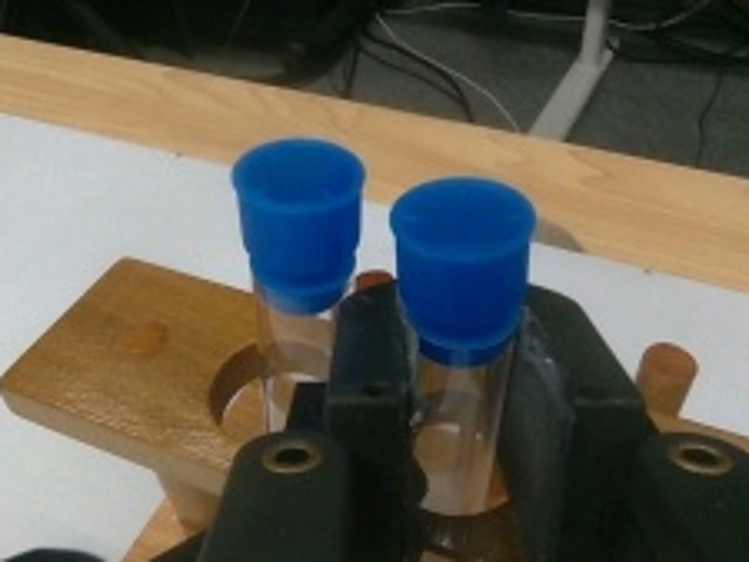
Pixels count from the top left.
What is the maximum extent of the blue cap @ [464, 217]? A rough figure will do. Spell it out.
nineteen millimetres
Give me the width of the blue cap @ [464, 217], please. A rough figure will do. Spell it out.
twelve millimetres
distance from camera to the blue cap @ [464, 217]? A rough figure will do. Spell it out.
seventy millimetres
